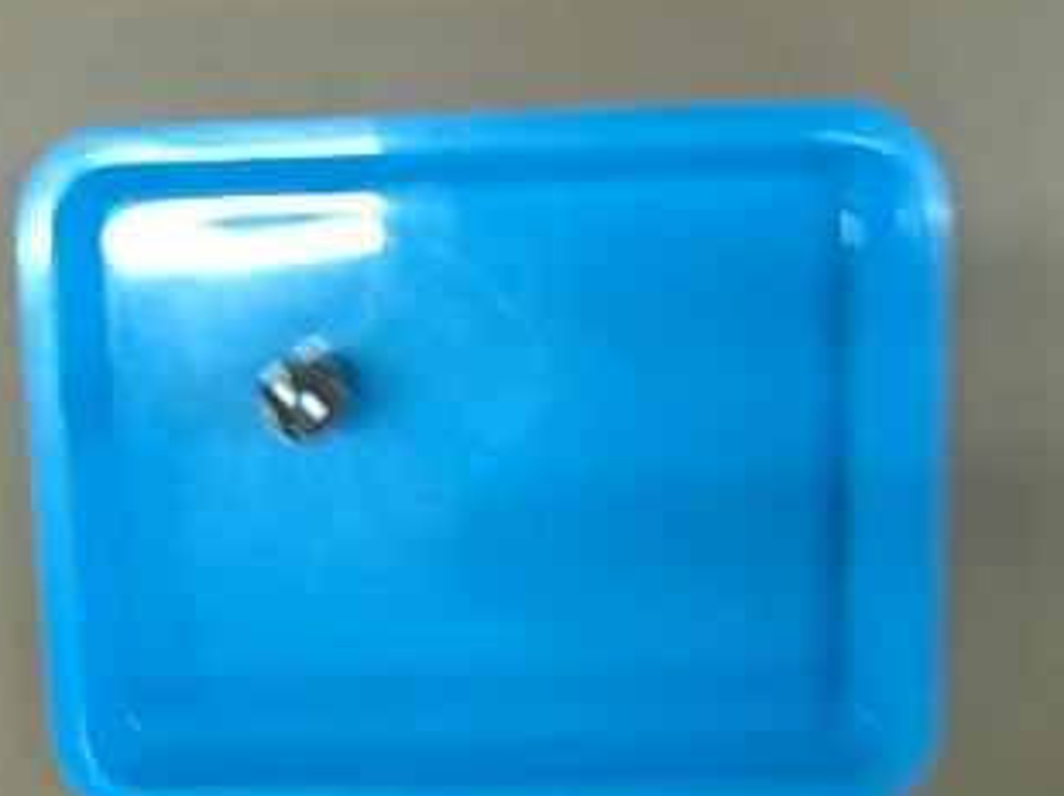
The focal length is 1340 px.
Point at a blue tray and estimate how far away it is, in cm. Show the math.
Position in the image: (489, 454)
Edge pixels: (36, 486), (942, 455)
Apparent size = √((942 - 36)² + (486 - 455)²) = 907 px
Actual size ≈ 33.5 cm
Distance from the camera = focal length · actual size / apparent size = 1340 · 33.5 / 907 = 49.5 cm
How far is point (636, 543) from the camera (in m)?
0.52
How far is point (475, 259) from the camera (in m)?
0.51
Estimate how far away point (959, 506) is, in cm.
51.3
